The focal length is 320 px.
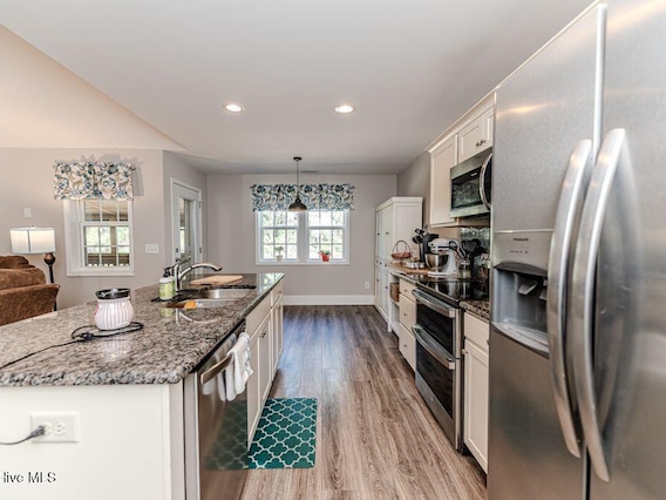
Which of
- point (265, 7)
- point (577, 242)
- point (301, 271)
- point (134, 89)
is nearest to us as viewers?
point (577, 242)

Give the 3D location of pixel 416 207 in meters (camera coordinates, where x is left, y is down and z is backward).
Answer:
(-1.14, -0.59, -4.39)

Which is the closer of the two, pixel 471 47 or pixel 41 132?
pixel 471 47

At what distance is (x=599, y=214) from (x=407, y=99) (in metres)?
2.31

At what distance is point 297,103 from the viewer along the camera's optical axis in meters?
2.75

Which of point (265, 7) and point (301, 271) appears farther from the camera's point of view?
point (301, 271)

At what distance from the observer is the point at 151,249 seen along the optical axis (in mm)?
4254

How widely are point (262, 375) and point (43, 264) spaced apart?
13.8 ft

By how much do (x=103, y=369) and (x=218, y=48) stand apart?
6.25ft

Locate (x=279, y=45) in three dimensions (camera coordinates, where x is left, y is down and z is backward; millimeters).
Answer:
(328, -1241, -1909)

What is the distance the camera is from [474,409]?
173 centimetres

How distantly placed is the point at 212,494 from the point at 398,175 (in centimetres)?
554

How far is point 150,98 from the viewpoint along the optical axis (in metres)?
2.61

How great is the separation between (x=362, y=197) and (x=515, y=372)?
16.8 ft

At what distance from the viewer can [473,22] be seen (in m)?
1.74

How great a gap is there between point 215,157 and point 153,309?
3485 mm

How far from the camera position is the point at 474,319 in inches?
67.4

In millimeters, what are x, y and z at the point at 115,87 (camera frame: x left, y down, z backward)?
(1709, -1272, -2424)

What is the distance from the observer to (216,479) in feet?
3.79

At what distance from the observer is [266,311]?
235cm

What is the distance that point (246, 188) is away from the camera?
591 centimetres

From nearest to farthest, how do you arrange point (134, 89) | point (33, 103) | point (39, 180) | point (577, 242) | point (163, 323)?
point (577, 242), point (163, 323), point (134, 89), point (33, 103), point (39, 180)

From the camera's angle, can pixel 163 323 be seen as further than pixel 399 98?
No
